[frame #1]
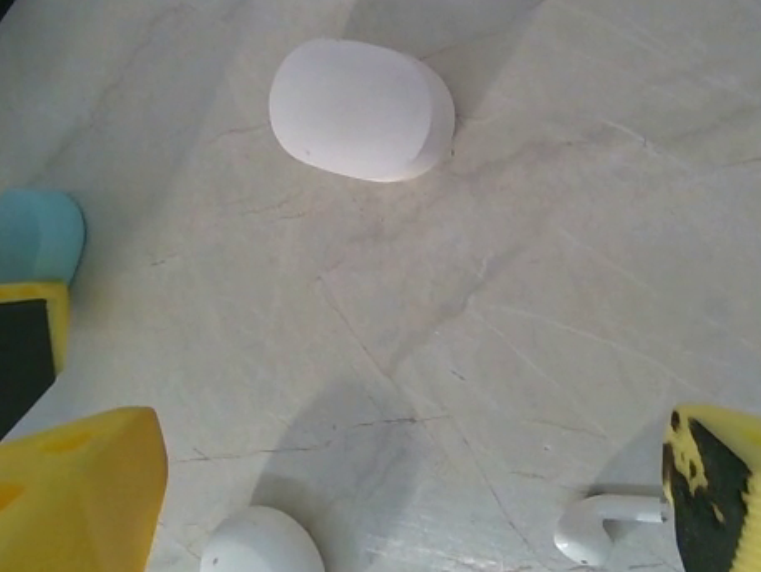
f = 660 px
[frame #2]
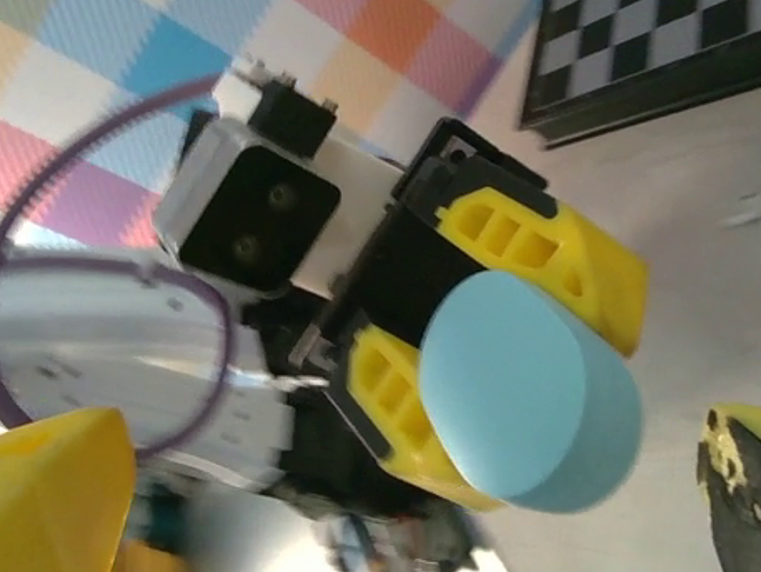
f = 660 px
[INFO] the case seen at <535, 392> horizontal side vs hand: right
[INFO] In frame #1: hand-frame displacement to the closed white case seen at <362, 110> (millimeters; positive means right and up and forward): [-14, 8, 119]
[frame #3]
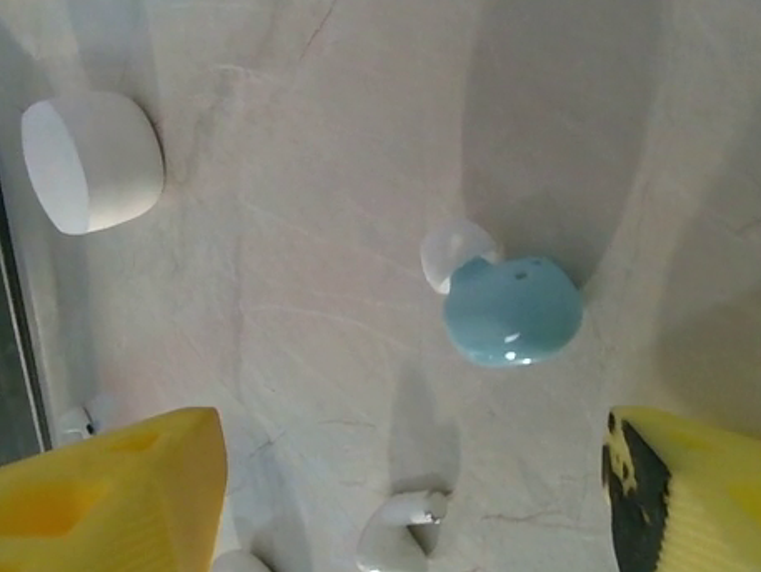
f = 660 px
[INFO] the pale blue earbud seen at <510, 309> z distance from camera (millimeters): 91
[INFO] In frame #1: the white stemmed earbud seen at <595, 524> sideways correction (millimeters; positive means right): 53
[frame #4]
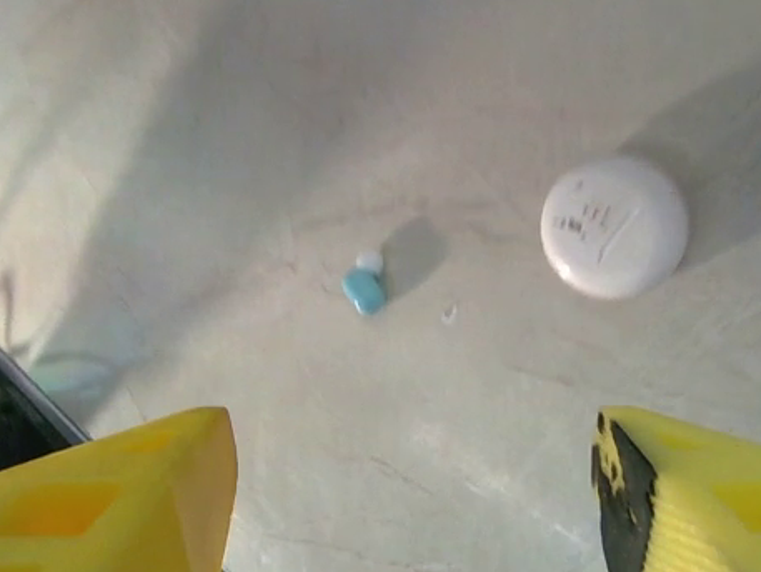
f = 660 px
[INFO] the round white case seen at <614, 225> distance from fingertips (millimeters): 144
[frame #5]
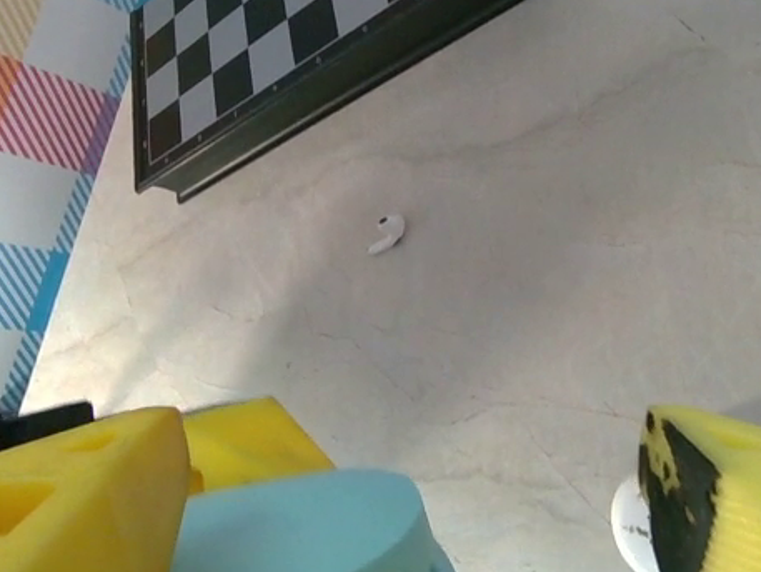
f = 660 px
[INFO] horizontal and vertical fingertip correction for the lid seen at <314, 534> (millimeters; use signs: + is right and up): [-14, -11]
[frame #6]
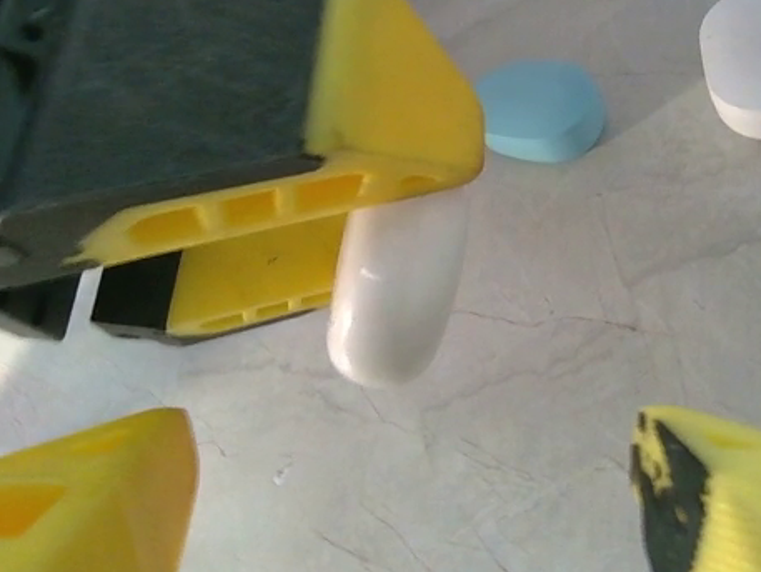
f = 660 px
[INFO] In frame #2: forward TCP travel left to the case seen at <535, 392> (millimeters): 32
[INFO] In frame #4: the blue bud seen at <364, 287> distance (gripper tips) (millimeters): 188
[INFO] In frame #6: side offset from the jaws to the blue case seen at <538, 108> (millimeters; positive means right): 54
